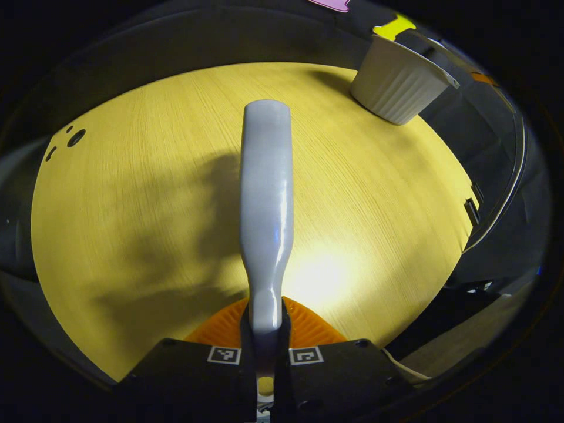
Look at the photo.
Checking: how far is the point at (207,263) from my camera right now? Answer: 0.163 meters
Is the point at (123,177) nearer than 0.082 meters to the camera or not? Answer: no
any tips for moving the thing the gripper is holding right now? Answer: keep a firm grip on its narrow end and move it slowly so the long part doesn't swing into anything.
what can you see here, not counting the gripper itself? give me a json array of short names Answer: ["long grey handle-like object", "light wood-look tabletop", "pale ribbed container", "yellow object by the container", "pink object at the top edge"]
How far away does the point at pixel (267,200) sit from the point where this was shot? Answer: 0.102 meters
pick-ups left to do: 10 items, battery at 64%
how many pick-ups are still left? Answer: 10 items
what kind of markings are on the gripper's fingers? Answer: each one has a small black and white square-patterned tag on it.
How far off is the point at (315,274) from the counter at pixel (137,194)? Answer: 0.219 meters
